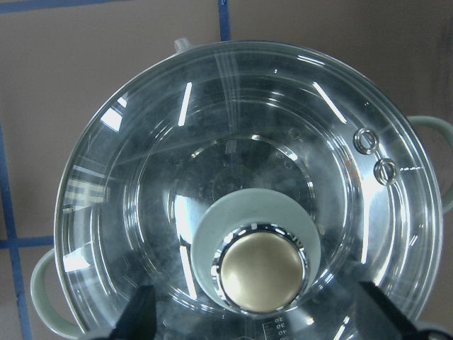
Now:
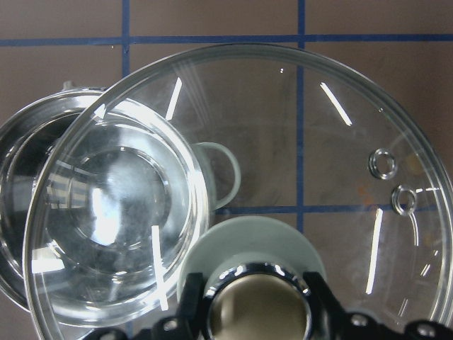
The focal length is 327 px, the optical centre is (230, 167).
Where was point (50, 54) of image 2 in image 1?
[118, 13]
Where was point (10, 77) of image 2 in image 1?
[65, 49]
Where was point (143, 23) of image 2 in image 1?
out of view
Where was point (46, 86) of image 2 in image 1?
[116, 57]
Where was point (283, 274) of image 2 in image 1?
moved
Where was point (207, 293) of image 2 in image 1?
moved
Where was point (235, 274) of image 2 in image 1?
moved
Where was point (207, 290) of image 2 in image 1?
moved
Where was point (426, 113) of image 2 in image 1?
out of view
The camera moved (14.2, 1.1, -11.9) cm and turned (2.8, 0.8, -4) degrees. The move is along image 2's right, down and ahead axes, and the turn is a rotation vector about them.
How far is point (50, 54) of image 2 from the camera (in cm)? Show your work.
Same point in image 1: (118, 13)
Lens distortion: small
Without the rotation = (118, 13) rotated by (-2.8, -0.8, 4) degrees = (126, 24)
Parallax in x = 126 - 50 = 76 px
Pixels from centre = 126 - 230 = -104 px
Depth = (focal length * move right - pixels from centre * move ahead) / parallax = (327 * 14.2 - (-104) * (-11.9)) / 76 = (4643.4 - 1237.6) / 76 = 3405.8 / 76 = 44.8 cm
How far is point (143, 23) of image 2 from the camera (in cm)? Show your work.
Same point in image 1: out of view, so can't triangulate
Depth ≈ 44.7 cm
